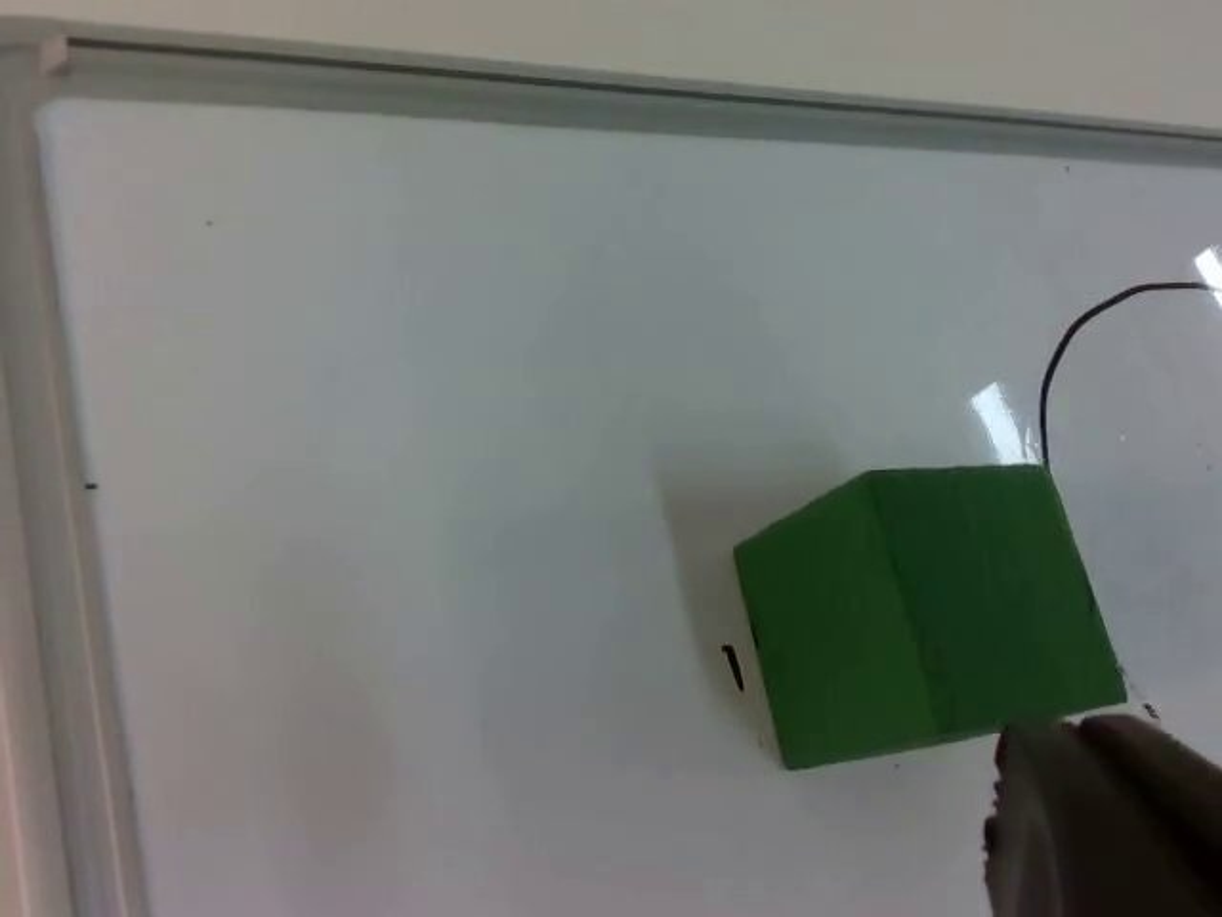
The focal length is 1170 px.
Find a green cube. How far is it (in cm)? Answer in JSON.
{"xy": [923, 610], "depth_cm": 20.8}
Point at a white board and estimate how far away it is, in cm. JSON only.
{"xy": [447, 396], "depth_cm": 24.7}
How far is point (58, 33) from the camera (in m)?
0.24
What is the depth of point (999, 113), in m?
0.36
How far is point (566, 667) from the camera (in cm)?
23.5
